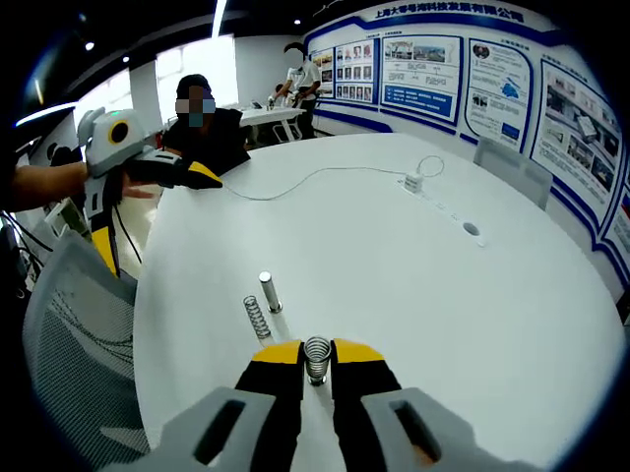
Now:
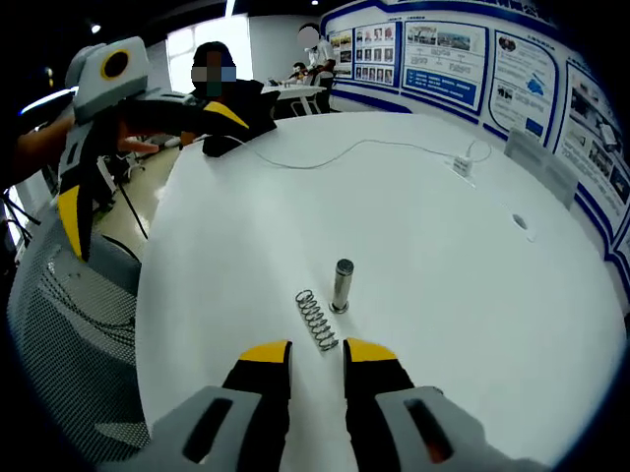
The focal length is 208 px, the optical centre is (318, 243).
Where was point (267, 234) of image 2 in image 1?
[231, 255]
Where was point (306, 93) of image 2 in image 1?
[287, 116]
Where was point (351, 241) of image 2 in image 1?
[292, 259]
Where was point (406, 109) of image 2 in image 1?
[385, 126]
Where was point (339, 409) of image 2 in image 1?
hidden
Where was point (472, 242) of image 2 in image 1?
[404, 253]
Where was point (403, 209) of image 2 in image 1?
[341, 230]
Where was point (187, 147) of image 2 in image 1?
hidden
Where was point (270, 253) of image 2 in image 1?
[232, 269]
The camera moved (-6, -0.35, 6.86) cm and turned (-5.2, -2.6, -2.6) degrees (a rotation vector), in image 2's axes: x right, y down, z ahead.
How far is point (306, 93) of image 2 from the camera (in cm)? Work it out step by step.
Match in image 1: (287, 116)
Lens distortion: too large to triangulate
Depth by eye ≈ 170.5 cm
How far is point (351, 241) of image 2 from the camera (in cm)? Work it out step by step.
Match in image 1: (292, 259)
Lens distortion: small
With the camera's turn undone = (292, 259) rotated by (5.2, 2.6, 2.6) degrees = (301, 239)
Parallax in x = 301 - 351 = -50 px
Pixels from centre = 301 - 318 = -17 px
Depth = (focal length · move right - pixels from centre · move ahead) / parallax = (208 · (-6) - (-17) · 6.86) / (-50) = (-1248 - (-116.62)) / (-50) = -1131.38 / (-50) = 22.6 cm
